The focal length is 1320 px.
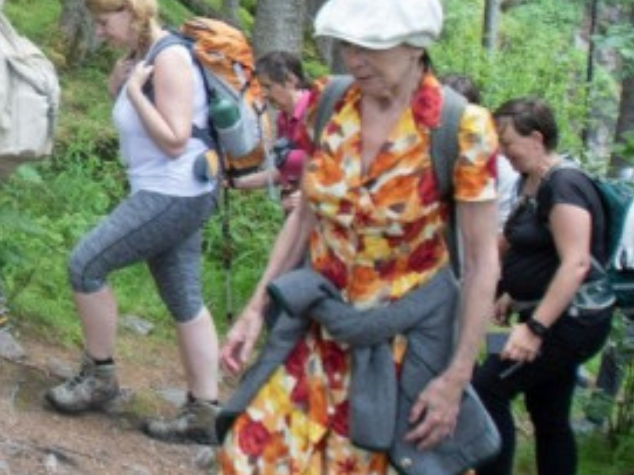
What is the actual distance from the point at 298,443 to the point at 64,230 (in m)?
5.37

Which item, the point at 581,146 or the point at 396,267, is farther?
the point at 581,146

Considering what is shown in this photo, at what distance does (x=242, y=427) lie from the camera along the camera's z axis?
4002 millimetres

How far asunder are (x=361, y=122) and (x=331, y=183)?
7.7 inches

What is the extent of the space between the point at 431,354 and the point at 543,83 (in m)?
16.2

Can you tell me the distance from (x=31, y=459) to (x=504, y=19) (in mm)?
30424

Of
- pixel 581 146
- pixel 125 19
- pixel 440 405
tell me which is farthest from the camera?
pixel 581 146

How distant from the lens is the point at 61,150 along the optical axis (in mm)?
11020

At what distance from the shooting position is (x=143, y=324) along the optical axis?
8.82 m

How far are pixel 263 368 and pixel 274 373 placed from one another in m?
0.04

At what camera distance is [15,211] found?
788 centimetres

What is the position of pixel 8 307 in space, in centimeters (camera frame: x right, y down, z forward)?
(-180, 41, 770)

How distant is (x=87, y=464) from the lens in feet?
18.5

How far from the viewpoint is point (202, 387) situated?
21.0 ft

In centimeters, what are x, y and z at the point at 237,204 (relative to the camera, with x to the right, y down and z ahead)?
(-66, -27, 1094)

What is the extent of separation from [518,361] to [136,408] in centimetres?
212

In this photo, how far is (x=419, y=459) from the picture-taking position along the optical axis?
385 centimetres

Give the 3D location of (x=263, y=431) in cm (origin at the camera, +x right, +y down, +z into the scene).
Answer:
(-16, 59, 398)

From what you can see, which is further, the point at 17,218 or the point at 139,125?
the point at 17,218

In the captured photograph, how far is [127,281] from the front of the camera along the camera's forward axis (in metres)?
9.55

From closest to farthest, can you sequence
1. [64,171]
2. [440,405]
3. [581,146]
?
[440,405]
[64,171]
[581,146]

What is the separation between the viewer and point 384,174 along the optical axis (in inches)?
148

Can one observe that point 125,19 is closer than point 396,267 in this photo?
No
